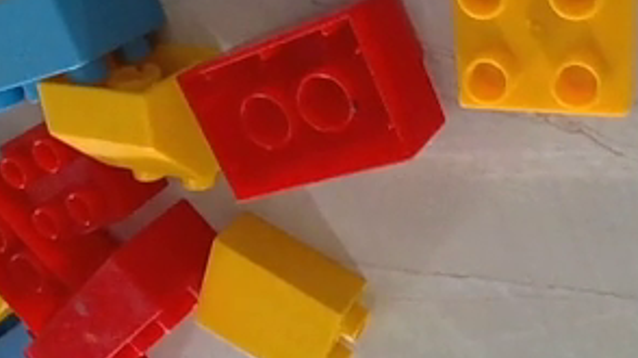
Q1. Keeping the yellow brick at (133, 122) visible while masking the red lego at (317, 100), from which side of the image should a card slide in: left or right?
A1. right

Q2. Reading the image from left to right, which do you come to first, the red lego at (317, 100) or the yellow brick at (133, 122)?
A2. the yellow brick

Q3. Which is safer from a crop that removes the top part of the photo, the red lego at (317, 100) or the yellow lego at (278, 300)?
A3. the yellow lego

